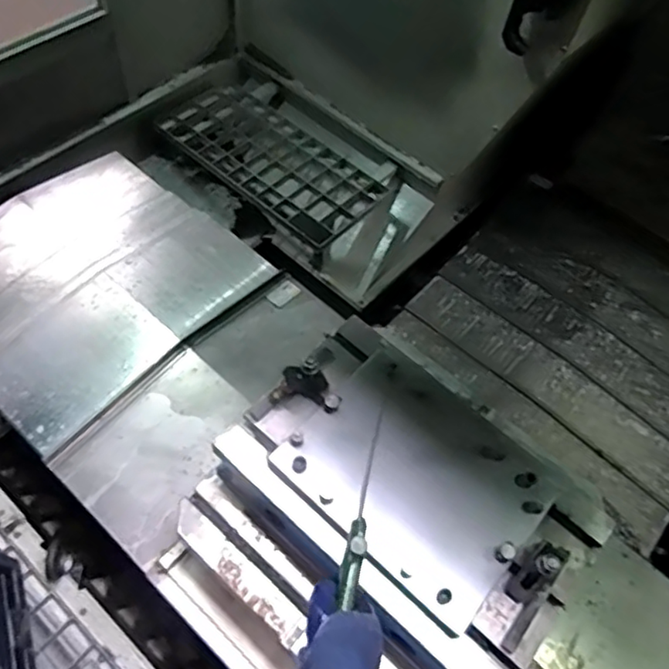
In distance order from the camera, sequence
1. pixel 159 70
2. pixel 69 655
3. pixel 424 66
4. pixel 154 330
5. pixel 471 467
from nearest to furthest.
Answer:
pixel 471 467 → pixel 69 655 → pixel 154 330 → pixel 424 66 → pixel 159 70

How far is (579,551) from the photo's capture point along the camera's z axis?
973 millimetres

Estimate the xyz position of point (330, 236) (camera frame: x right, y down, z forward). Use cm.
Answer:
(-1.2, -28.8, 178.7)

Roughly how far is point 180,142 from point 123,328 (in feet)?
2.325

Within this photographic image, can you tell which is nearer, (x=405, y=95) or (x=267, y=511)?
(x=267, y=511)

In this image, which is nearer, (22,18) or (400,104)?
(22,18)

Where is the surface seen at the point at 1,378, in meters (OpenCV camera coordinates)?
(-0.738, 0.098, 1.351)

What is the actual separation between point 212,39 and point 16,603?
166.2 cm

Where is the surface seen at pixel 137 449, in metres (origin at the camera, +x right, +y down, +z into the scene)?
(-0.415, 0.244, 1.290)

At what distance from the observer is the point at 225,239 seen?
5.197 feet

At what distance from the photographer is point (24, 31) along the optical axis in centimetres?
153.2

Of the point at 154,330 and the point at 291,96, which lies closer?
the point at 154,330

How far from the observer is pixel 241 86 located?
6.708 feet

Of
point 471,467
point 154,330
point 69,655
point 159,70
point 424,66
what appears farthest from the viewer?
point 159,70

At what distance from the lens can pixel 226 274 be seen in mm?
1528

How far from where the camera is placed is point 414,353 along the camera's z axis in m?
1.315

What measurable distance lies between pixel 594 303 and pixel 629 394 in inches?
11.43

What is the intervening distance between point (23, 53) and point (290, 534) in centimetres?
138.4

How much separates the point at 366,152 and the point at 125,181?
732mm

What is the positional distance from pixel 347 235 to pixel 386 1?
674 mm

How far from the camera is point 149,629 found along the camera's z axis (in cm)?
153.1

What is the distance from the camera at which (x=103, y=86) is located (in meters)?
1.766

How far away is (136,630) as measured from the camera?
1.532 metres
